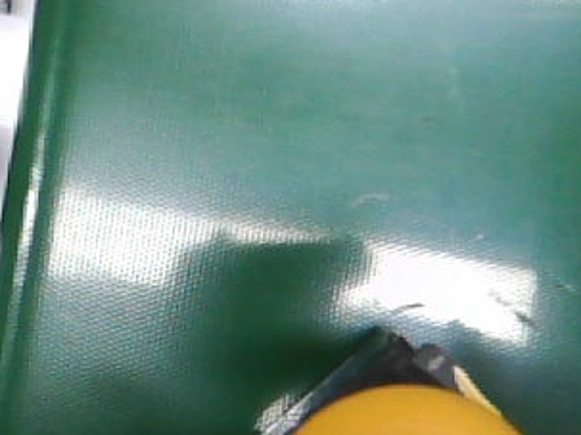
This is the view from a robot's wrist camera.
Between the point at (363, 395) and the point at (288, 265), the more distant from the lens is the point at (288, 265).
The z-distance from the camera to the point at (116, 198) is 190 mm.
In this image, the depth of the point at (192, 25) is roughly 191 mm.
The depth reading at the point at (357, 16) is 191 mm.
